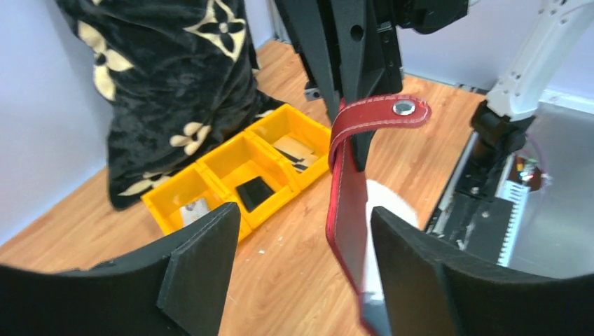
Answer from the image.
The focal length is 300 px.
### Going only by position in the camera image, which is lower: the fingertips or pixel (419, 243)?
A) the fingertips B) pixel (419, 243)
B) pixel (419, 243)

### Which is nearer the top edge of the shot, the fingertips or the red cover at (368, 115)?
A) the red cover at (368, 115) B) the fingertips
A) the red cover at (368, 115)

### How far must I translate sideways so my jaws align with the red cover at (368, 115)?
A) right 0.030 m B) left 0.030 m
A) right 0.030 m

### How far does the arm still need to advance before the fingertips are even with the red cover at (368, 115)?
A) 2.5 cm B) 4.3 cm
A) 2.5 cm

